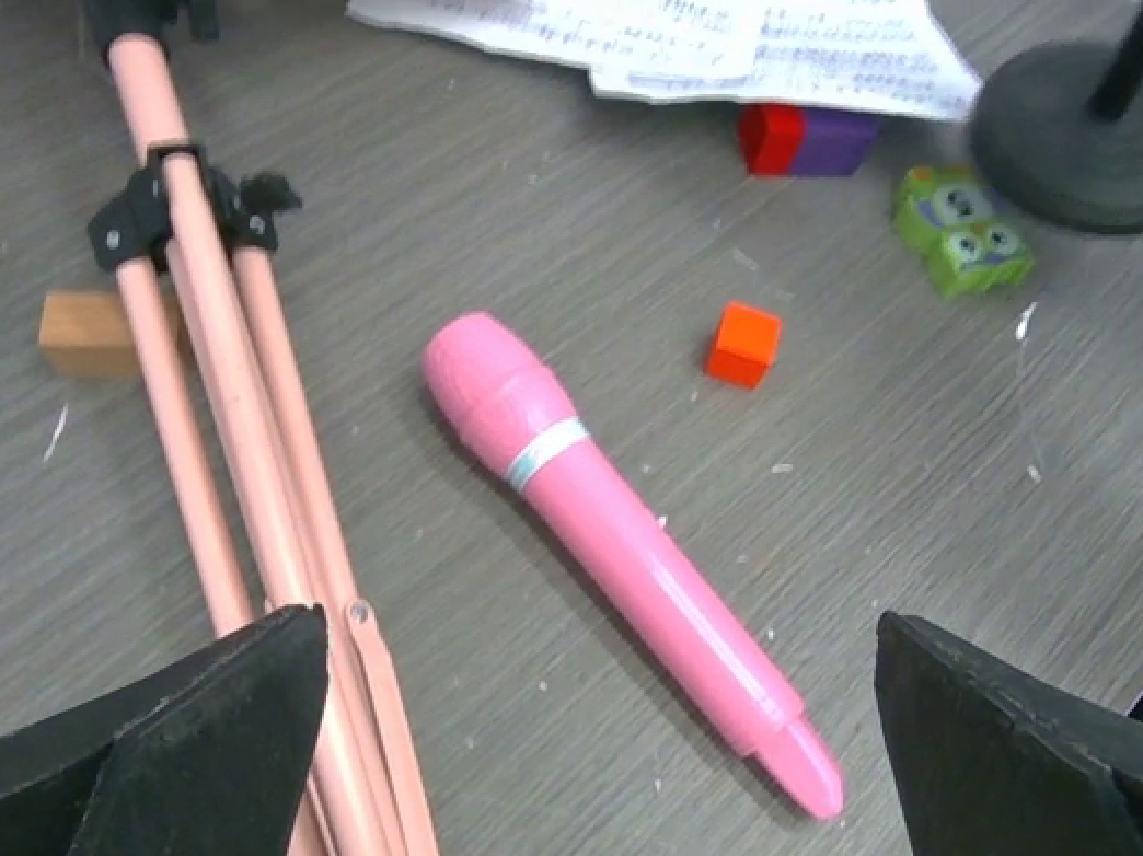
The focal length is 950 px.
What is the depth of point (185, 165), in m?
0.313
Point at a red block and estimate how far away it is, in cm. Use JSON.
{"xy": [774, 119], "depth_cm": 46.2}
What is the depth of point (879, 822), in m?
0.361
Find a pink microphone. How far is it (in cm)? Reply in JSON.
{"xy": [502, 397], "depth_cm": 36.0}
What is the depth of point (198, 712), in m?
0.104
